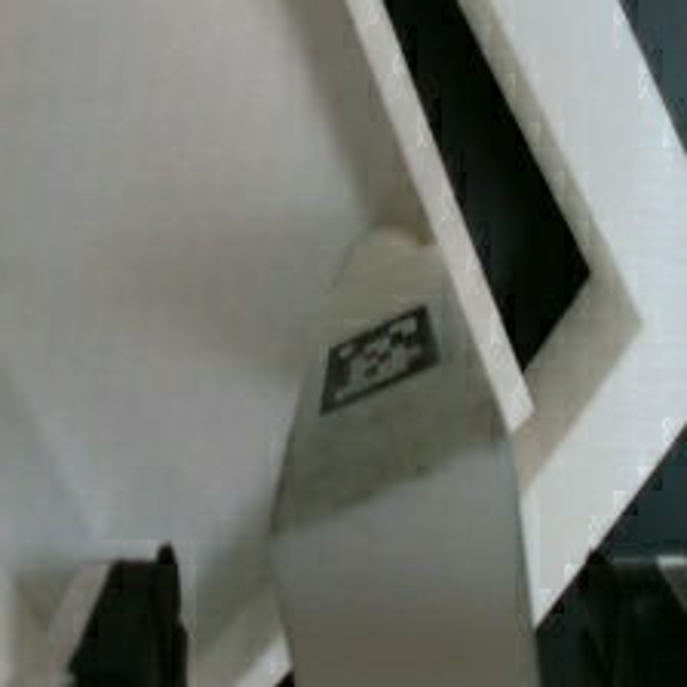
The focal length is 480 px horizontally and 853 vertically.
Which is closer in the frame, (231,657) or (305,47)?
(305,47)

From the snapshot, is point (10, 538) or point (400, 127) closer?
point (400, 127)

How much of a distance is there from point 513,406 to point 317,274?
61mm

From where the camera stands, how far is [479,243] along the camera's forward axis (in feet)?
0.470

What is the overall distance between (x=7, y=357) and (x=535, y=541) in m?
0.163

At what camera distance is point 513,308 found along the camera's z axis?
5.73 inches

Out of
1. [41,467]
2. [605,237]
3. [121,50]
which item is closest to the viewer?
[605,237]

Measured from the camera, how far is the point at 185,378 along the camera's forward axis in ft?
0.505

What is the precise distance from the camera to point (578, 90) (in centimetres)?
11.0

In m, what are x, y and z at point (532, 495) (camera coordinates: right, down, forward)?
(0.049, 0.023, 0.129)

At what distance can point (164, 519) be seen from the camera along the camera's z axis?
0.534 ft

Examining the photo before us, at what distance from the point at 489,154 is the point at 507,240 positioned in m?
0.015

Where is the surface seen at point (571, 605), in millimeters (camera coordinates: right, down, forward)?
(75, 51, 164)

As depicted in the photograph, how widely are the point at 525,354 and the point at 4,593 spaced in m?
0.177

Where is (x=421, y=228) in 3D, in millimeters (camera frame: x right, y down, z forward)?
(22, -18, 143)

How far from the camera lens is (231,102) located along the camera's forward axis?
139 millimetres

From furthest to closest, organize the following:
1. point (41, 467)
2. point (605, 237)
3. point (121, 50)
point (41, 467), point (121, 50), point (605, 237)

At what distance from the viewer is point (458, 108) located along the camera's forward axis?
137mm

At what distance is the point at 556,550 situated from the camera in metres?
0.131

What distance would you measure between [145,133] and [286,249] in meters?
0.045

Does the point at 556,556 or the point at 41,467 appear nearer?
the point at 556,556

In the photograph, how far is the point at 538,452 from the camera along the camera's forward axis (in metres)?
0.131

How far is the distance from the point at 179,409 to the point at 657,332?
0.446 feet
